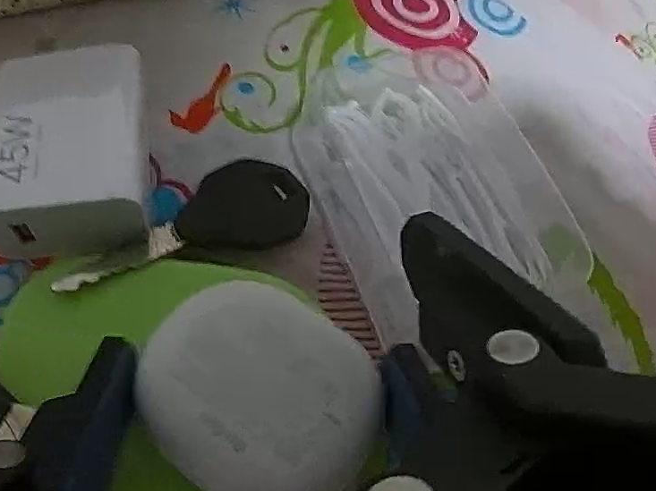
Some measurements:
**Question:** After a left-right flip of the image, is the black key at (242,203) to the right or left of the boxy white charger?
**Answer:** Left

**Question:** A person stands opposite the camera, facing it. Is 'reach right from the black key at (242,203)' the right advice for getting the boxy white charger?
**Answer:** Yes

